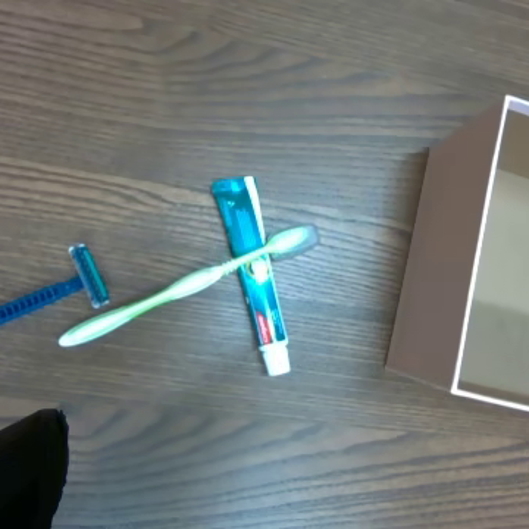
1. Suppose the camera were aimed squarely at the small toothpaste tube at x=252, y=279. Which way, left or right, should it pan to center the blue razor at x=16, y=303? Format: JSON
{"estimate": "left"}
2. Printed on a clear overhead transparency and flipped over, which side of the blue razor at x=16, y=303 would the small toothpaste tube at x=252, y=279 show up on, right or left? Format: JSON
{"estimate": "left"}
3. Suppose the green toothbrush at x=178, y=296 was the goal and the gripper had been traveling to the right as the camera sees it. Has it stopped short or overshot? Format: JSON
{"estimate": "overshot"}
